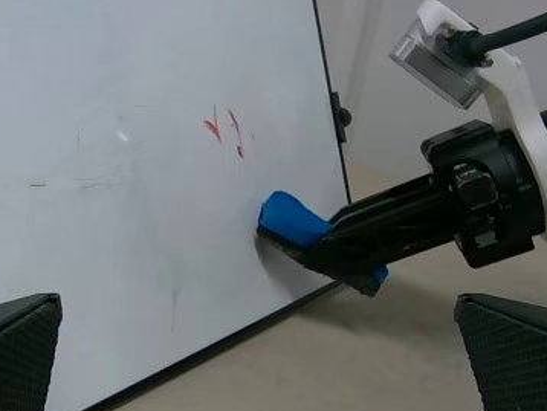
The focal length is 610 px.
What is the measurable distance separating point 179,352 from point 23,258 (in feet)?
0.253

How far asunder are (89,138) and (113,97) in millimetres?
22

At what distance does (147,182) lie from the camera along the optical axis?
230 millimetres

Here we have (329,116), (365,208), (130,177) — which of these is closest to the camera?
(130,177)

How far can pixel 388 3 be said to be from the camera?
1051mm

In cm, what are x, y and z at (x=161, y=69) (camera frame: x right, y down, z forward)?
(-4.6, -5.5, 24.8)

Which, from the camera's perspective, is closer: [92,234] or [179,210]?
[92,234]

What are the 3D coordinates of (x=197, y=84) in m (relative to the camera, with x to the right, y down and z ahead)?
(-0.034, -0.052, 0.268)

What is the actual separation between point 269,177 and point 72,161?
0.124 meters

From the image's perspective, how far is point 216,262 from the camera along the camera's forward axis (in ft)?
0.846

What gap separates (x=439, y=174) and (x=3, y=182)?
0.587 ft

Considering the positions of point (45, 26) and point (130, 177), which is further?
point (130, 177)

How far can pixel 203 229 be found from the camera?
255mm

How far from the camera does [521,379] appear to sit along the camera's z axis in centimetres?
8.8

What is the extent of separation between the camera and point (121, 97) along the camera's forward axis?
0.740 ft

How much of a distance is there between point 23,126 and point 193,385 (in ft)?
0.378

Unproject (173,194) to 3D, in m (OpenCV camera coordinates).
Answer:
(-0.040, -0.004, 0.242)

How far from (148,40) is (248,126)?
0.230 ft

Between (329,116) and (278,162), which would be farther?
(329,116)

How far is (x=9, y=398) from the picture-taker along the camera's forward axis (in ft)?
0.244

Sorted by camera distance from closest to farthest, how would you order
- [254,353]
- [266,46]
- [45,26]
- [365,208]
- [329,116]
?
[45,26] → [254,353] → [365,208] → [266,46] → [329,116]

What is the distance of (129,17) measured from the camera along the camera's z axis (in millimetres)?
237

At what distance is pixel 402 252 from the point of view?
0.282 meters
